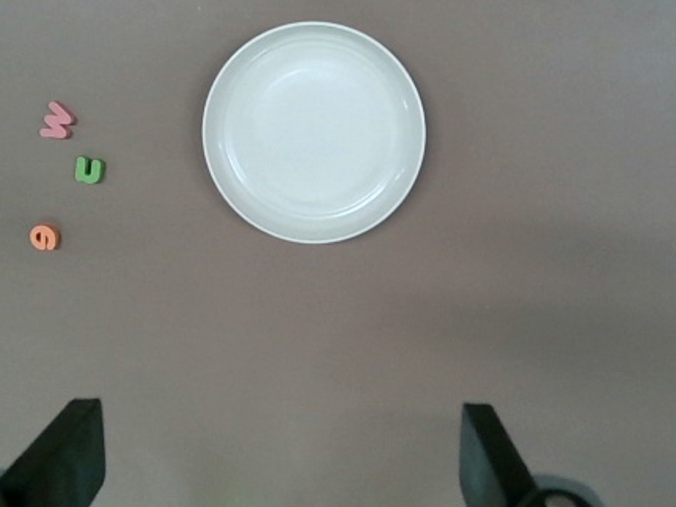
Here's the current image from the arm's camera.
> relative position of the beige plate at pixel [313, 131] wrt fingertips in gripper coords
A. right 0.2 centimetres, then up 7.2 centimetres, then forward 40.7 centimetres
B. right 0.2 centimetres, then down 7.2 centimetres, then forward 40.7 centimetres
A
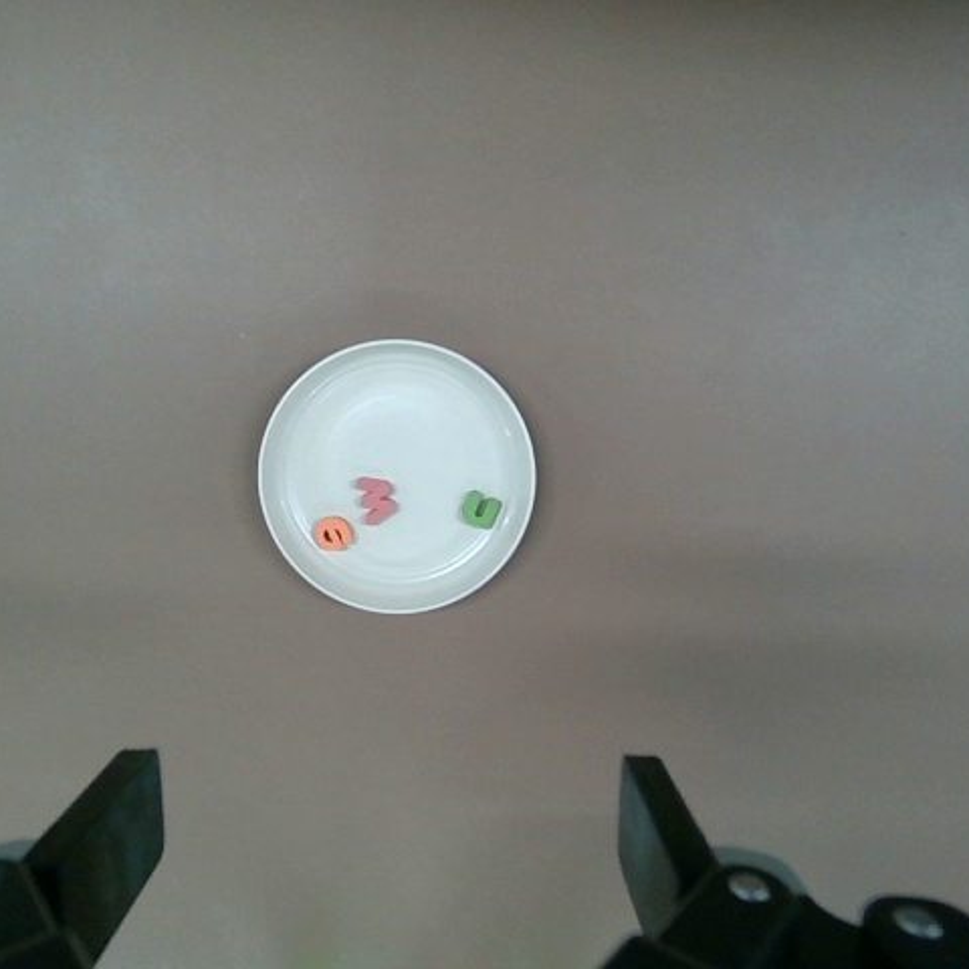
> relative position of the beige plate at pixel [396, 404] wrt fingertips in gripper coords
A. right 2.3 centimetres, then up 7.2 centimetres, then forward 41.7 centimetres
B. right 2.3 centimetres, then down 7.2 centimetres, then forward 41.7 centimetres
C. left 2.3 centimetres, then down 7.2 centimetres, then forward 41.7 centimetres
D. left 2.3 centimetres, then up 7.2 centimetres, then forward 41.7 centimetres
D
